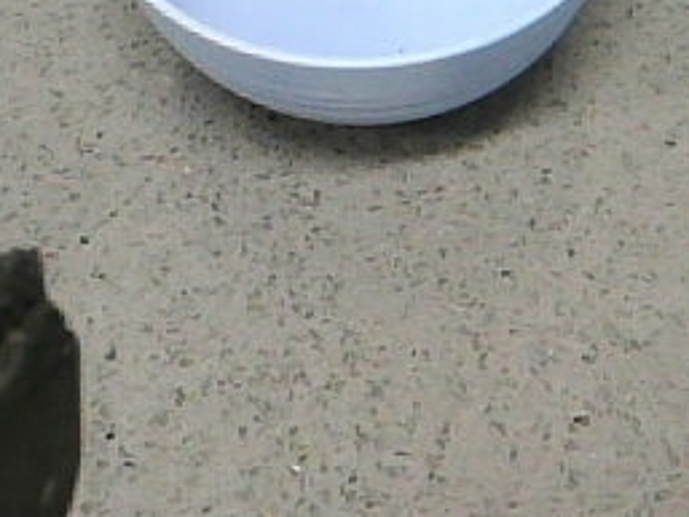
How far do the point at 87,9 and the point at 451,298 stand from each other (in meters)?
0.138

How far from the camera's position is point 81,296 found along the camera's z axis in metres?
0.322

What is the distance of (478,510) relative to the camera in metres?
0.289

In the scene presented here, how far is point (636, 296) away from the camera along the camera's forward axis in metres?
0.313

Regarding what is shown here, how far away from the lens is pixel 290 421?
30.3 cm

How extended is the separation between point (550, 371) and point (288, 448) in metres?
0.061

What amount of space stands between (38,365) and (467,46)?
194 mm

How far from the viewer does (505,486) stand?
292mm

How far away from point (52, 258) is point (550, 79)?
0.136 m

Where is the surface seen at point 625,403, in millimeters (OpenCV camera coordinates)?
(63, 32, 299)

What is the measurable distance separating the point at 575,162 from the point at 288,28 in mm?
86

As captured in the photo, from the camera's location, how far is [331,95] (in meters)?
0.298

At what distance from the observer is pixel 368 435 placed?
299 millimetres

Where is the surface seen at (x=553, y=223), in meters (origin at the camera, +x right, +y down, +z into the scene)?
(0.052, -0.008, 0.325)

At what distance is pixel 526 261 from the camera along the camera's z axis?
0.320m

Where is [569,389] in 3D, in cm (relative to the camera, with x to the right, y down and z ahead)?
(5.1, 3.0, 30.2)

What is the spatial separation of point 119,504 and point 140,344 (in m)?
0.037

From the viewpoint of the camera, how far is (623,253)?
0.319 m
